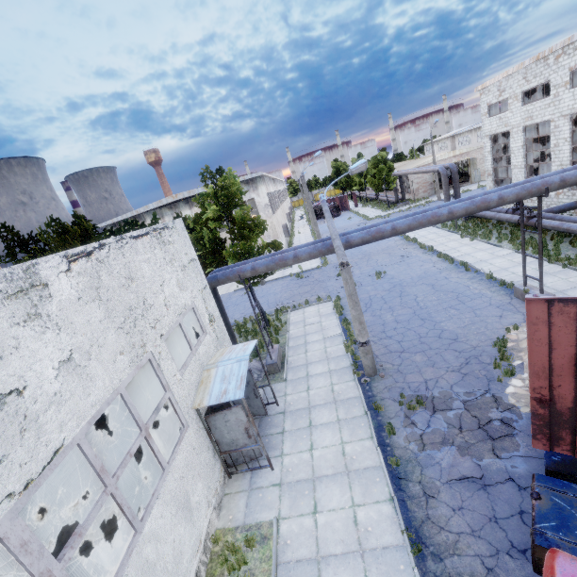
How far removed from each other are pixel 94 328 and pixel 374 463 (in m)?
8.06

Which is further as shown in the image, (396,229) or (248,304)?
(248,304)

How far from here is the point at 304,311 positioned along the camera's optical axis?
66.6 ft

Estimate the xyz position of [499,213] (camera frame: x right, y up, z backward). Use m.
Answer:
(16.55, 5.86, -23.99)

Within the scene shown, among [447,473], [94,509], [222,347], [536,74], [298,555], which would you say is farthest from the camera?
[536,74]

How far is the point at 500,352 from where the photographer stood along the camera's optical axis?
1073cm

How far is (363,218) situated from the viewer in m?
47.5

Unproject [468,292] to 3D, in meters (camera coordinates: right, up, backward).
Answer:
(9.65, -0.25, -16.31)

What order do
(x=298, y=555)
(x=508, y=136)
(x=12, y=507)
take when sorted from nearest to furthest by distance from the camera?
(x=12, y=507) → (x=298, y=555) → (x=508, y=136)

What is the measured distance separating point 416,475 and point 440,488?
628 millimetres

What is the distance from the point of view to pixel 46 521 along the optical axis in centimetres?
968

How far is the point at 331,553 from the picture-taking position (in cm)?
683

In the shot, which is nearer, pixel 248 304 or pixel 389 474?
pixel 389 474

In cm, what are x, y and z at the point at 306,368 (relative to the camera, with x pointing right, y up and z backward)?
(85, -374, -1404)

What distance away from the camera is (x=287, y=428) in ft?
35.6

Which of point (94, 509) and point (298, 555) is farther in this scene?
point (298, 555)

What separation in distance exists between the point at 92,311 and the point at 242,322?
15.7 meters

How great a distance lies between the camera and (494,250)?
68.0 ft

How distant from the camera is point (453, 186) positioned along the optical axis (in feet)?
103

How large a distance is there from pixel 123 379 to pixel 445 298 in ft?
51.8

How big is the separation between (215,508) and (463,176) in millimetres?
62025

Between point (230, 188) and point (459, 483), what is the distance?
50.6 ft

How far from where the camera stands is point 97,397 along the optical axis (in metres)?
5.51
